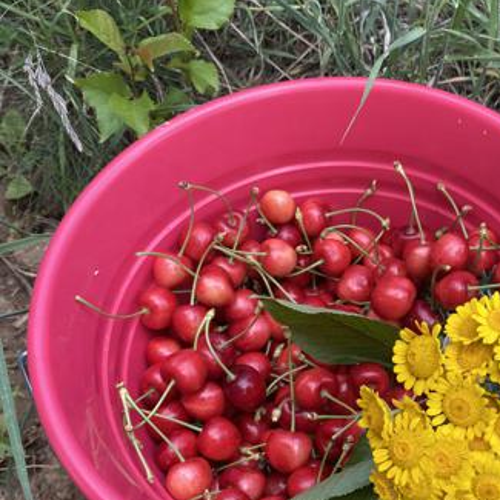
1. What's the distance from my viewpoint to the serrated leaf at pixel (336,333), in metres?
0.607
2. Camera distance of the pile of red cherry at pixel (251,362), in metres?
0.656
